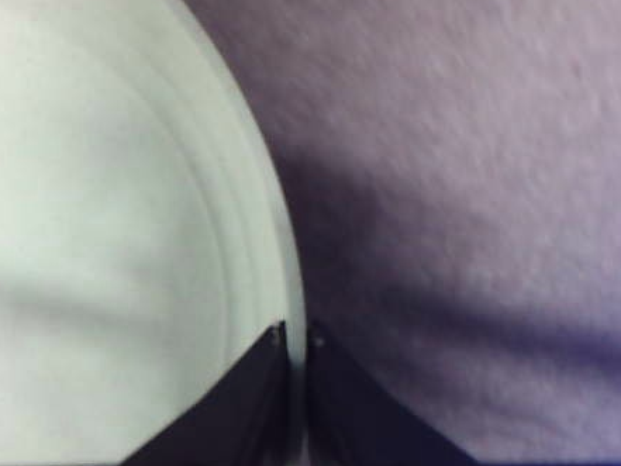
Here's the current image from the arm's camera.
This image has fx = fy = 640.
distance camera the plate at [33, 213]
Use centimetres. 16.9 centimetres
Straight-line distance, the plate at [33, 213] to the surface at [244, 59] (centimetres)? 6.9 centimetres
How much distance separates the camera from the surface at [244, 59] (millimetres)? 164 millimetres
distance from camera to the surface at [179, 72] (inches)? 5.7 inches
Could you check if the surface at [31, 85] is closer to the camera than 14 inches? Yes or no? Yes
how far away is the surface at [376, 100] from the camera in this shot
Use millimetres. 154 millimetres
